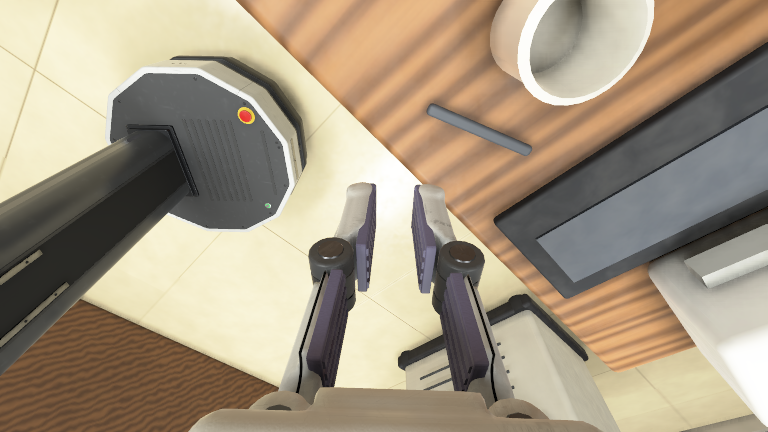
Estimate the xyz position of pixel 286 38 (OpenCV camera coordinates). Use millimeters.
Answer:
(-101, -185, 322)

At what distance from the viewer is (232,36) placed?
989 millimetres

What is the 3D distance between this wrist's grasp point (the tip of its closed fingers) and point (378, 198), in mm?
1196

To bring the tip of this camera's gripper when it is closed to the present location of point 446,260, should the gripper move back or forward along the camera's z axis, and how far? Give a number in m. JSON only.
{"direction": "back", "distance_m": 0.037}

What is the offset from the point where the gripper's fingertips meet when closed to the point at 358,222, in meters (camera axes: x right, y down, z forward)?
(-0.014, -0.001, -0.021)

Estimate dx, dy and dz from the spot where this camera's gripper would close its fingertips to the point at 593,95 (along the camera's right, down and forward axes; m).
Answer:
(0.165, -0.101, 0.115)

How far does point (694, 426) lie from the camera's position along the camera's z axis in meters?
2.532

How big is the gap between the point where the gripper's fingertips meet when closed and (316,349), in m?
0.071

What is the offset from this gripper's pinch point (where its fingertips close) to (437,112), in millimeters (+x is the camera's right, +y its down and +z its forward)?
(56, -121, 214)

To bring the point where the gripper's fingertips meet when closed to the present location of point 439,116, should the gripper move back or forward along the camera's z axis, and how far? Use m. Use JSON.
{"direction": "forward", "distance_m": 0.217}

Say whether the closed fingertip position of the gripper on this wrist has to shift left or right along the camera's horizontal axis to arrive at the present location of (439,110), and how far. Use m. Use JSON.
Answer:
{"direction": "right", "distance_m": 0.058}

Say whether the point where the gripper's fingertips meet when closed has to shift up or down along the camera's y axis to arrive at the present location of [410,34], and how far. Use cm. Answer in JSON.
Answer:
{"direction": "up", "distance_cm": 18.9}

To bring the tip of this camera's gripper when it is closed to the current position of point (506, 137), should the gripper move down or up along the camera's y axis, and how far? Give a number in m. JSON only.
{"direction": "up", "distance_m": 0.096}

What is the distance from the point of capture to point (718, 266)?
391mm

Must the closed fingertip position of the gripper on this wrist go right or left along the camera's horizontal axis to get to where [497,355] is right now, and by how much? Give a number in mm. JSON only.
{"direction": "right", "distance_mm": 25}

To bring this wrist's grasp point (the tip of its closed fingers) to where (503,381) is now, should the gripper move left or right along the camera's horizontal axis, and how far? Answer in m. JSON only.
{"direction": "right", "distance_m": 0.025}

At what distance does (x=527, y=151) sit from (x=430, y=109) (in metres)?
0.131

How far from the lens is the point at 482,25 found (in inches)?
12.26
